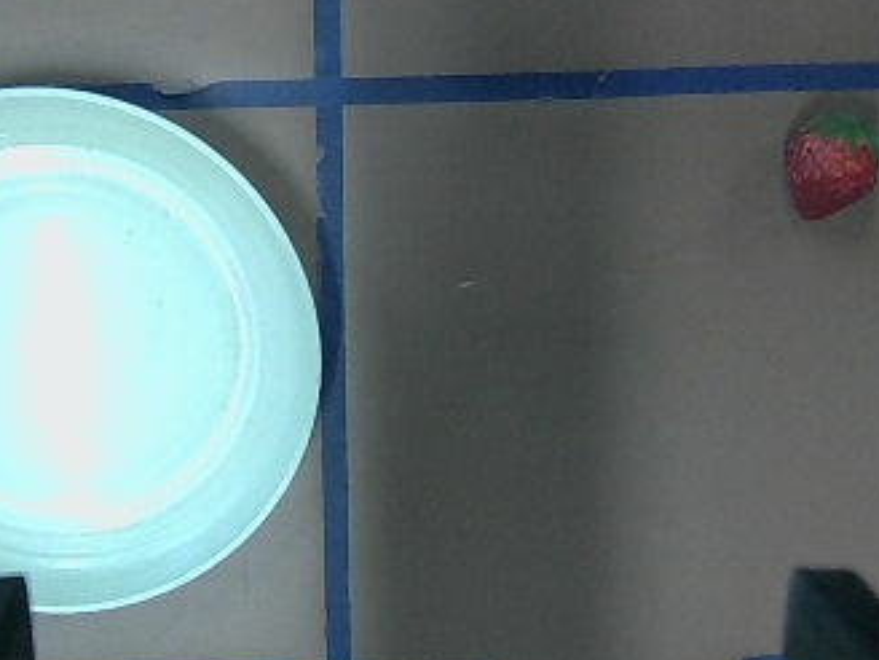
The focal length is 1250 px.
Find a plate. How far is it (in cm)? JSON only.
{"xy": [46, 328], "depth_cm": 46.9}
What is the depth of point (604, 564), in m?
0.497
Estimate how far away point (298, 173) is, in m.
0.462
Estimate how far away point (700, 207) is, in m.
0.465
